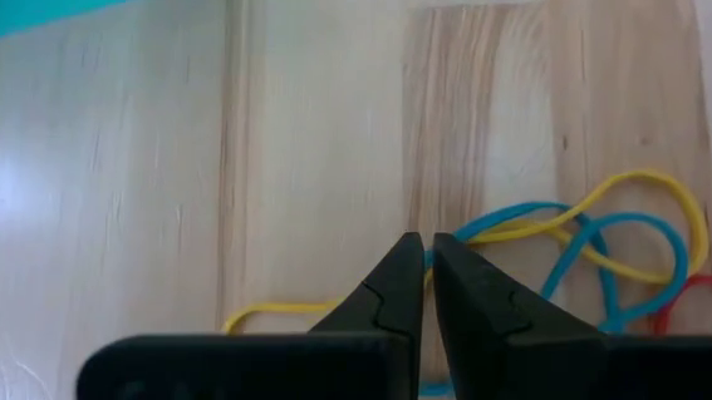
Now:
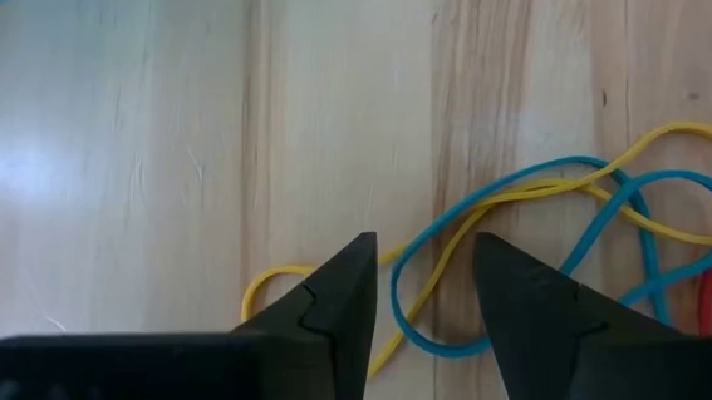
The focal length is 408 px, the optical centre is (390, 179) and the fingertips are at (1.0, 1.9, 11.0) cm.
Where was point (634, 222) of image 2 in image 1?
[595, 262]
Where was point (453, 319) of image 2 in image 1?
[428, 359]
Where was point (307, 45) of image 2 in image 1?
[284, 91]
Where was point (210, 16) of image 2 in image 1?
[190, 63]
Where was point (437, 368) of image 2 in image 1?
out of view
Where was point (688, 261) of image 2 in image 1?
[645, 299]
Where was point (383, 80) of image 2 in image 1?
[356, 125]
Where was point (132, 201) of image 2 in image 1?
[108, 241]
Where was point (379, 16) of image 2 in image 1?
[354, 65]
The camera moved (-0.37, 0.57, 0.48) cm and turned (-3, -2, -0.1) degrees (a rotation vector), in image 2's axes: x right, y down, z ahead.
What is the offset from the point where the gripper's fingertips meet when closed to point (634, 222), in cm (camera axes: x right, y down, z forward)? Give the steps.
In image 1: (595, 262)
Lens distortion: small
Without the rotation = (595, 262) rotated by (3, 2, 0.1) degrees = (611, 242)
Shift in x = 611 - 634 = -23 px
Pixels from centre = 611 - 390 = 221 px
Depth = (focal length * move right - pixels from centre * move ahead) / shift = (408 * (-0.37) - 221 * 0.48) / (-23) = (-150.96 - 106.08) / (-23) = -257.04 / (-23) = 11.2 cm
Right of the camera = (x - centre x) * depth / focal length = (634 - 390) * 11.2 / 408 = 6.7 cm
Down from the camera = (y - centre y) * depth / focal length = (222 - 179) * 11.2 / 408 = 1.2 cm
Offset = (right, down, depth) - fingertips = (6.7, 1.2, 11.2) - (1.0, 1.9, 11.0) = (5.7, -0.7, 0.2) cm
Between the fingers? no
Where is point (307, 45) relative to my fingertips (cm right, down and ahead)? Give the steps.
In image 1: (284, 91)
Lens distortion: small
Without the rotation = (284, 91) rotated by (3, 2, 0.1) degrees = (298, 69)
Shift in y = 69 - 45 = 24 px
Pixels from centre = 69 - 179 = -110 px
Depth = (focal length * move down - pixels from centre * move ahead) / shift = (408 * 0.57 - (-110) * 0.48) / 24 = (232.56 - (-52.8)) / 24 = 285.36 / 24 = 11.9 cm
Right of the camera = (x - centre x) * depth / focal length = (307 - 390) * 11.9 / 408 = -2.4 cm
Down from the camera = (y - centre y) * depth / focal length = (45 - 179) * 11.9 / 408 = -3.9 cm
Offset = (right, down, depth) - fingertips = (-2.4, -3.9, 11.9) - (1.0, 1.9, 11.0) = (-3.4, -5.8, 0.9) cm
Between the fingers? no
